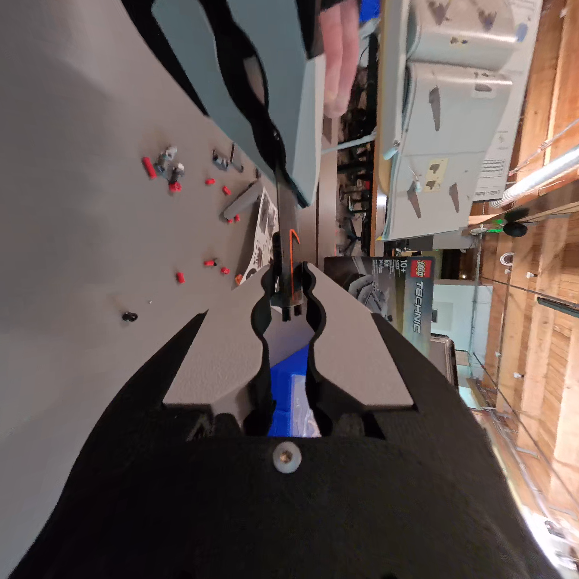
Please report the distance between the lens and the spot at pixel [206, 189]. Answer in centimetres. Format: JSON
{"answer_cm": 26.4}
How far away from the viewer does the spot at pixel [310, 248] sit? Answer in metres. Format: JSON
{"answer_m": 0.563}
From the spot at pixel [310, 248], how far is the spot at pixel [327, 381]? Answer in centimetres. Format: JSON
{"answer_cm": 51.0}
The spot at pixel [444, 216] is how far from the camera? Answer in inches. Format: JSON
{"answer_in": 18.2}
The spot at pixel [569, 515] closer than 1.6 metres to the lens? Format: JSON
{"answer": false}
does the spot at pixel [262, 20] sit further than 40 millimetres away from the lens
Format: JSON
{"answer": true}
